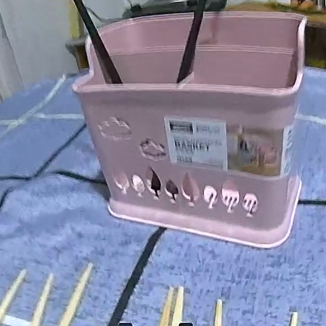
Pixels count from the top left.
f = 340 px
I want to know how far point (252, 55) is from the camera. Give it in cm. 20.4cm
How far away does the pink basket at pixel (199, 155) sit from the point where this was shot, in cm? 21.0cm
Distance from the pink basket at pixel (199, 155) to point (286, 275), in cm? 9.2cm
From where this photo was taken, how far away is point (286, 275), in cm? 19.3cm
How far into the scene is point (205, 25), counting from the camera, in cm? 25.3cm
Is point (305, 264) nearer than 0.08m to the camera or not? no
